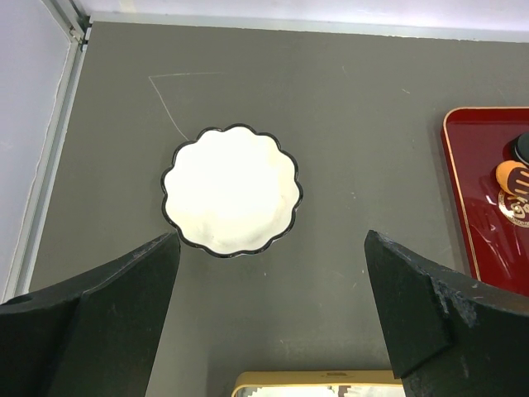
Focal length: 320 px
What's the along-axis gap between the gripper tips and the red tray at (478,136) (millimeters)? Just the number. -> 239
For alignment with the red tray at (478,136), is a left correction of the hand required? True or false? -> false
